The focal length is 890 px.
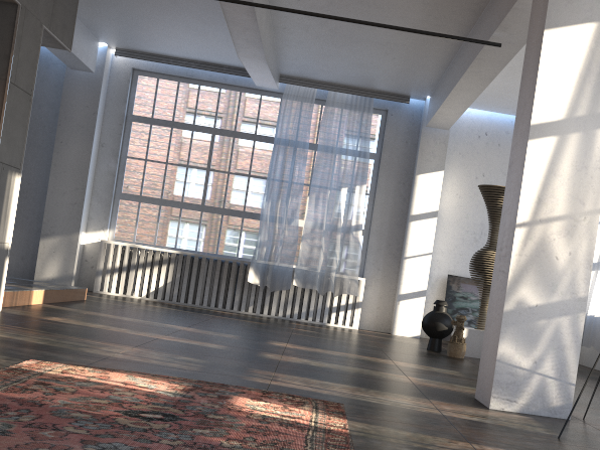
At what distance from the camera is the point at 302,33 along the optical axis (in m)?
12.2

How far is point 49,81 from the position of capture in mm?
15312

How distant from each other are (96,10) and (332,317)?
5847 millimetres

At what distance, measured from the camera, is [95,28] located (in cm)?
1397

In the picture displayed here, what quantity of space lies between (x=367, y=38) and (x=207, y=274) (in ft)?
16.2

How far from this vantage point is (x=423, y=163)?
48.4 feet

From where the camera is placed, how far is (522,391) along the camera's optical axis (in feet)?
19.9

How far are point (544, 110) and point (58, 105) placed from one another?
10760 millimetres

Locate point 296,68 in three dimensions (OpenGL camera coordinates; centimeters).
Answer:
(-4, 245, -1434)

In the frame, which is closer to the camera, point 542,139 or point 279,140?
point 542,139

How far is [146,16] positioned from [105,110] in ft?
9.54

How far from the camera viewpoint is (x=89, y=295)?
13.6 metres

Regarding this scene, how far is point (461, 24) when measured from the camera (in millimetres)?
10624

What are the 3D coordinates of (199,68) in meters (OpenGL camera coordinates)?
(-1.61, 2.53, -15.00)

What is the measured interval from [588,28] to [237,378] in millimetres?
3442

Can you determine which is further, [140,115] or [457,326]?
[140,115]

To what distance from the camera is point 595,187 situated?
242 inches

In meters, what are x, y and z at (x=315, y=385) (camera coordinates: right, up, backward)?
(0.11, -1.10, -6.11)

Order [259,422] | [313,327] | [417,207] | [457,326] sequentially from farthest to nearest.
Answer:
[417,207], [313,327], [457,326], [259,422]

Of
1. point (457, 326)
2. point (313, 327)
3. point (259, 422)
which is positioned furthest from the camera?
point (313, 327)

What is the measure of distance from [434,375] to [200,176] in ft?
25.9

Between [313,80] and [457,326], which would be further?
[313,80]

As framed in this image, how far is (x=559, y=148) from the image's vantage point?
243 inches
